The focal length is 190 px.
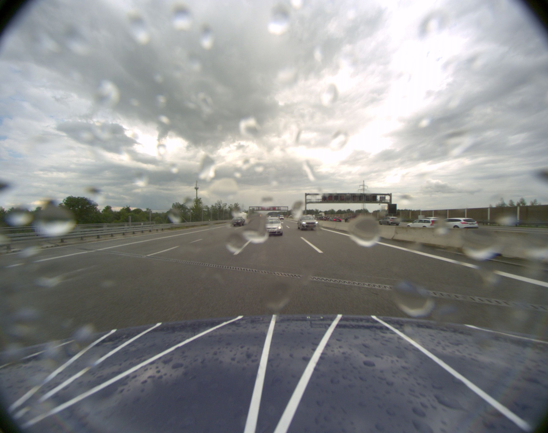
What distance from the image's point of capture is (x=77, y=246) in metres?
12.4

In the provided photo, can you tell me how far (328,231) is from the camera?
59.7 feet

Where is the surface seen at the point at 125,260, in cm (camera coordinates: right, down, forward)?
(-616, 172, 791)

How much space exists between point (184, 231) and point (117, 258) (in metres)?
16.9

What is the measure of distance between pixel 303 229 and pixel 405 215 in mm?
44941

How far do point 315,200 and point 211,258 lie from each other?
52972mm

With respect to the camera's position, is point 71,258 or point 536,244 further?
point 71,258

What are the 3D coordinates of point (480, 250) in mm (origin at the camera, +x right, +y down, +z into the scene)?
(7166, 1112, 6727)

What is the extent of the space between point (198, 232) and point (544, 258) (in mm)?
22950

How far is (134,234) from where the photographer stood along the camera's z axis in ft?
65.1

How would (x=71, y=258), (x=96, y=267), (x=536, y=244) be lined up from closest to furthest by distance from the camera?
(x=536, y=244) → (x=96, y=267) → (x=71, y=258)

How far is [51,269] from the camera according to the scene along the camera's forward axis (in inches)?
262

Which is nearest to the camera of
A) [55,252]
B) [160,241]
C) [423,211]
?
[55,252]

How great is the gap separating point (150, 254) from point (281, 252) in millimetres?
6255

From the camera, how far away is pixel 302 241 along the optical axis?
38.0ft

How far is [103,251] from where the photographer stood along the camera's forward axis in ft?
33.7

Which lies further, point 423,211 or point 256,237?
point 423,211

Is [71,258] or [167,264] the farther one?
[71,258]

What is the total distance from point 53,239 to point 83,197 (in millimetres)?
65965

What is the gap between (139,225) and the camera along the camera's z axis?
22126mm

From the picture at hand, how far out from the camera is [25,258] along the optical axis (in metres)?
8.97

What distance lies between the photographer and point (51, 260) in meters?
8.15

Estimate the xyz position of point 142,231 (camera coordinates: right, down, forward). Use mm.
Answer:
(-14679, 1420, 21307)
